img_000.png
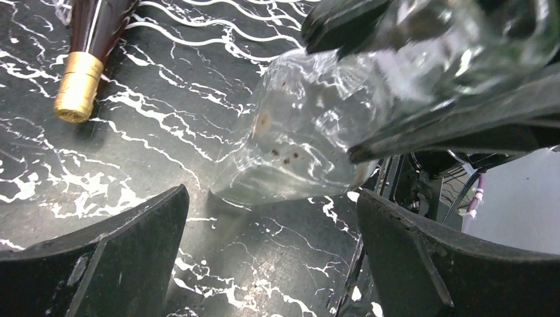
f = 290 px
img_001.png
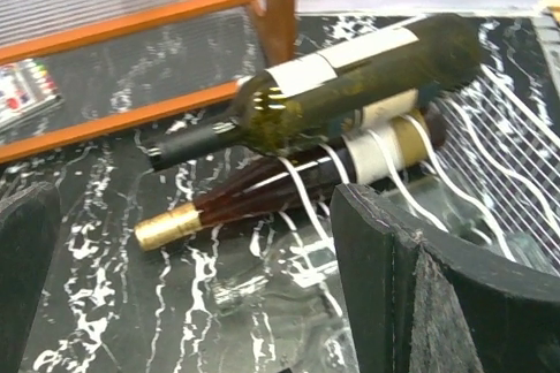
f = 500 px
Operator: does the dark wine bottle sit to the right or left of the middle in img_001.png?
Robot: Right.
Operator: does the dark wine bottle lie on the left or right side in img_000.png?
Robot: Left.
